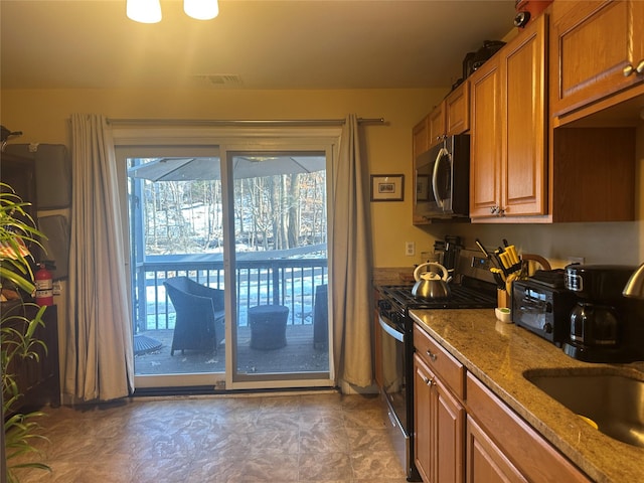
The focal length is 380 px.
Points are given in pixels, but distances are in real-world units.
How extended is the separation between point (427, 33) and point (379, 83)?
2.47 feet

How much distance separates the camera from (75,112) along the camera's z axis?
295 centimetres

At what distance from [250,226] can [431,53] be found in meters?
1.84

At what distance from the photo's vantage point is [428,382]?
5.61ft

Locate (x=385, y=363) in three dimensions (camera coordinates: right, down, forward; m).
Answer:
(0.43, 0.82, 2.53)

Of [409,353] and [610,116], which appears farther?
[409,353]

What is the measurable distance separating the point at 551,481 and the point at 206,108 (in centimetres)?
304

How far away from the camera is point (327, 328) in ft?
10.6

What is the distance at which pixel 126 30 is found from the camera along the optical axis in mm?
2117

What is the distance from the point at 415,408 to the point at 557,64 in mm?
1641

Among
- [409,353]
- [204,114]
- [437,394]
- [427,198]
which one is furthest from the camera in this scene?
[204,114]

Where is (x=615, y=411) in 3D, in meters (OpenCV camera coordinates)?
(0.90, 0.52, 1.15)

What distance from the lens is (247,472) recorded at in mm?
2107

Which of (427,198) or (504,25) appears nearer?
(504,25)

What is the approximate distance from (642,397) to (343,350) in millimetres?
2119

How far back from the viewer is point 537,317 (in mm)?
1457

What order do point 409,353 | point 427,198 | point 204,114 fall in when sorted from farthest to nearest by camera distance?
point 204,114 → point 427,198 → point 409,353

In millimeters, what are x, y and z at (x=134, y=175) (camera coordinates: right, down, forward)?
(-1559, -548, 3131)

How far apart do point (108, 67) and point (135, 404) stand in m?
2.48

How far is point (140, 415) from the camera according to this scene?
277 centimetres

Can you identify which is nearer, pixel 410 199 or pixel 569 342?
pixel 569 342

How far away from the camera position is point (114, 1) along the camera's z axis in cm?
185

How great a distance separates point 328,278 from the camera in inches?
122
